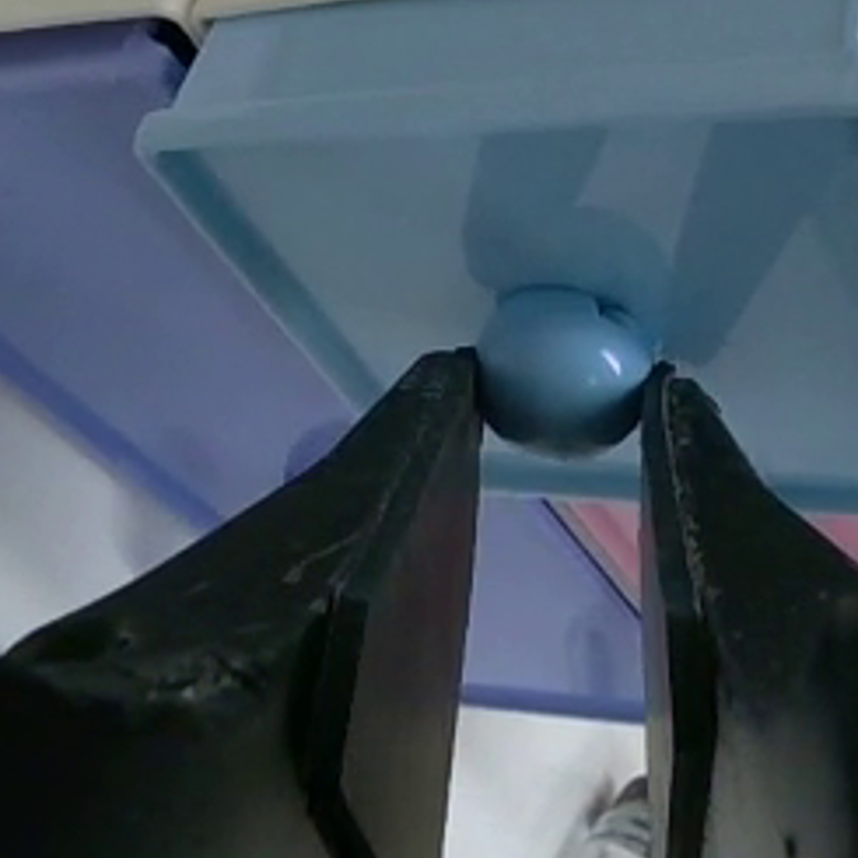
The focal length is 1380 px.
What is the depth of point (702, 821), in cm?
3.1
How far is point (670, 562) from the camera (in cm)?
9.1
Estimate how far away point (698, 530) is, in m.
0.097
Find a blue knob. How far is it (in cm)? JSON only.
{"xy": [558, 365], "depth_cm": 13.8}
